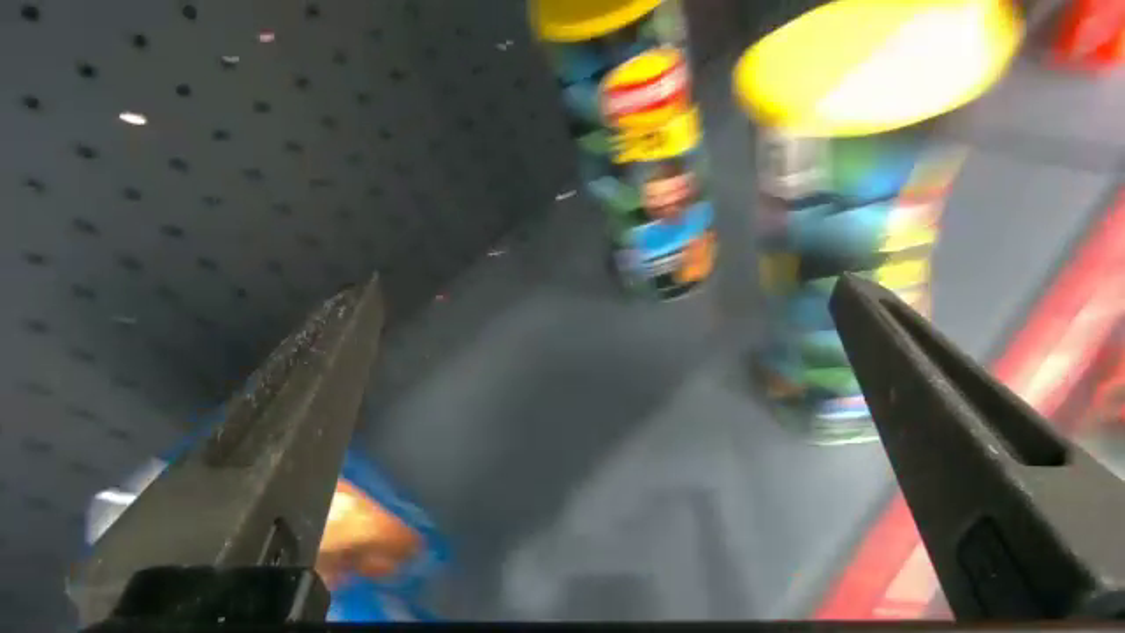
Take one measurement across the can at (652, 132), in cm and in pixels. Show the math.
Actual span ≈ 7.1 cm
Edge pixels: (578, 157), (698, 118)
Span in pixels = √((698 - 578)² + (157 - 118)²) = 126 px
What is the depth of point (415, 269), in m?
0.40
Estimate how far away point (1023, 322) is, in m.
0.32
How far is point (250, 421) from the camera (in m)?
0.09
